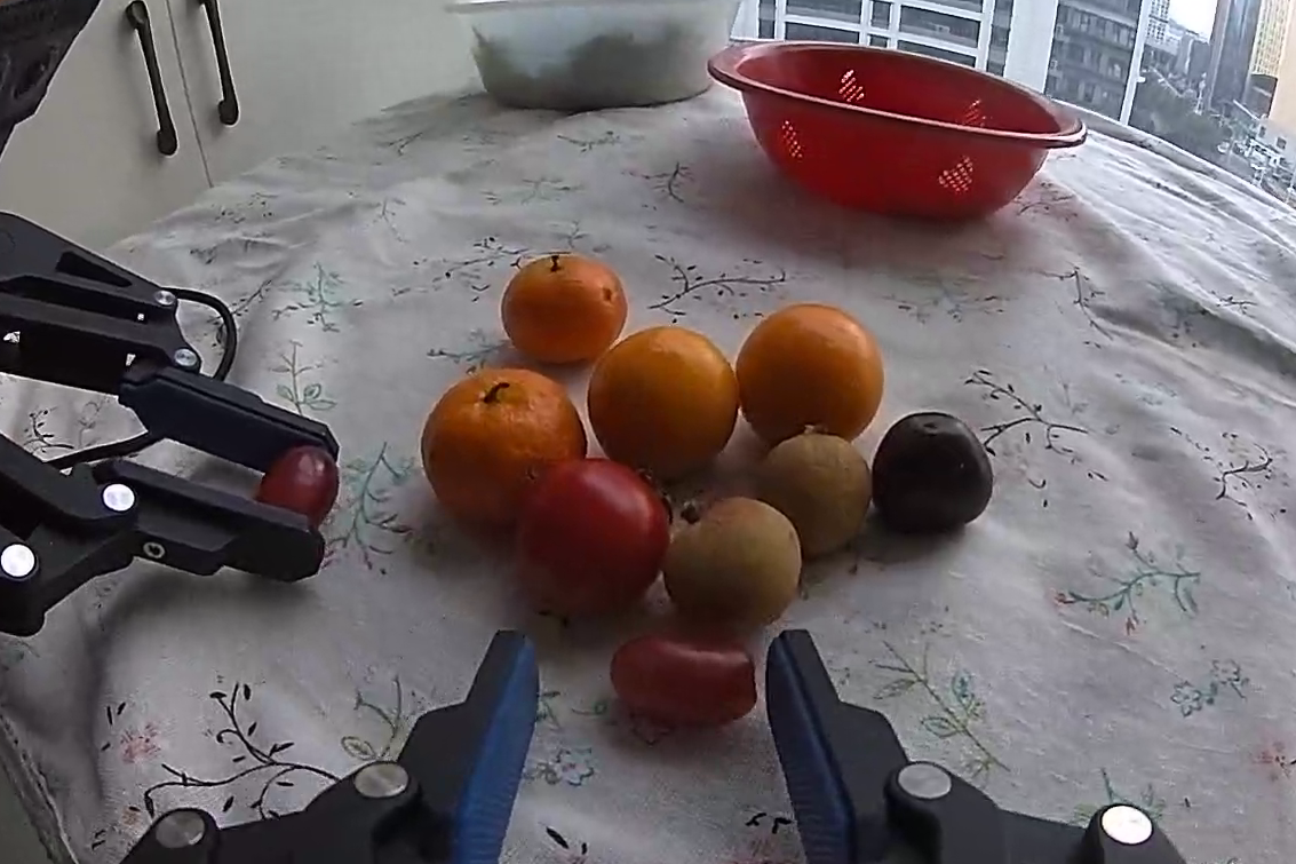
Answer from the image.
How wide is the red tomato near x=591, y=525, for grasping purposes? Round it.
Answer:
The red tomato near x=591, y=525: about 3 cm.
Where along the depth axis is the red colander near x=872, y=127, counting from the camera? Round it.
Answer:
It's about 25 cm away.
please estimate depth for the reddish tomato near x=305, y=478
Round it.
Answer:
Roughly 16 cm from the viewpoint.
